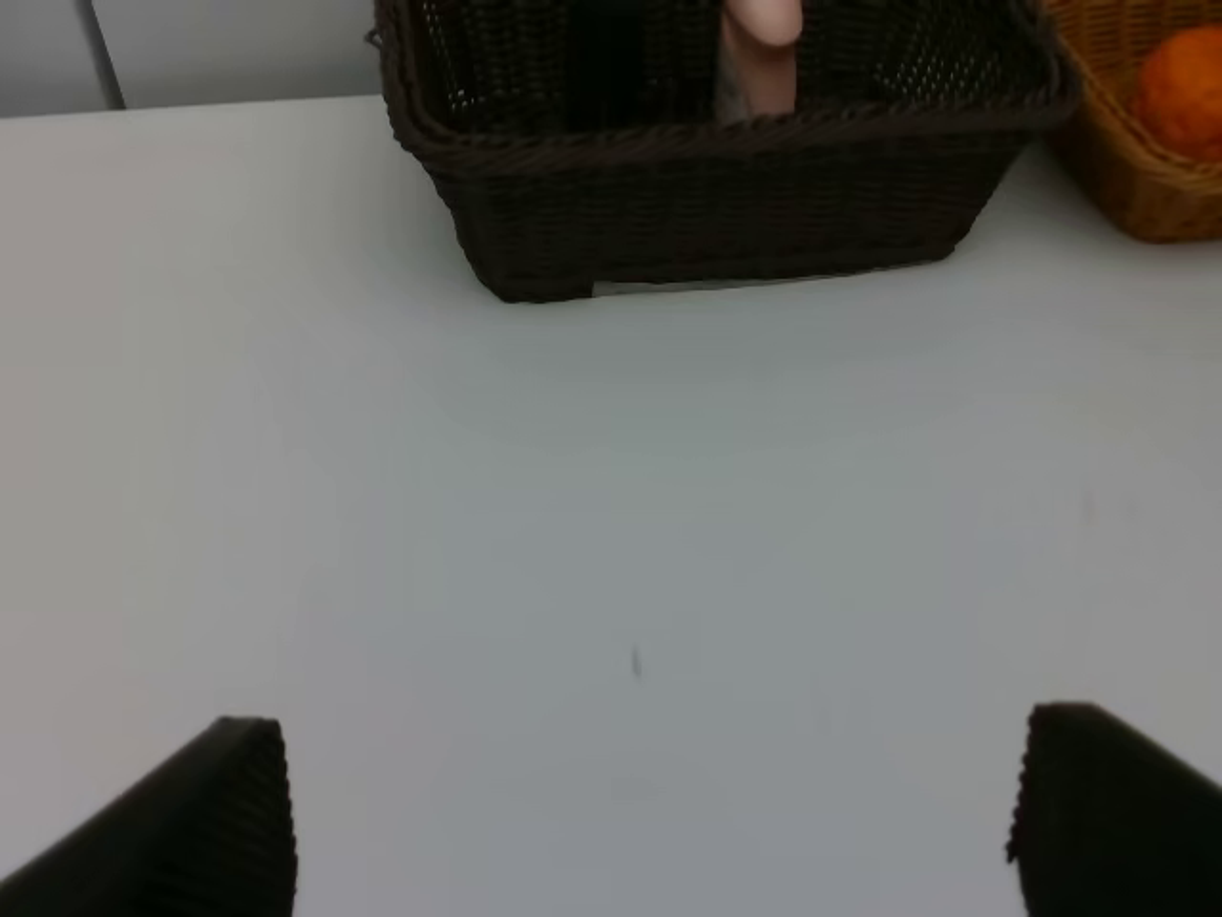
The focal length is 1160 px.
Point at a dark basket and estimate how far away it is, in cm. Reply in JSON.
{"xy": [726, 191], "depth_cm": 50.1}
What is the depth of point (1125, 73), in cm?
67.5
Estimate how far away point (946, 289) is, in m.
0.56
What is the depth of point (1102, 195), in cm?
59.4
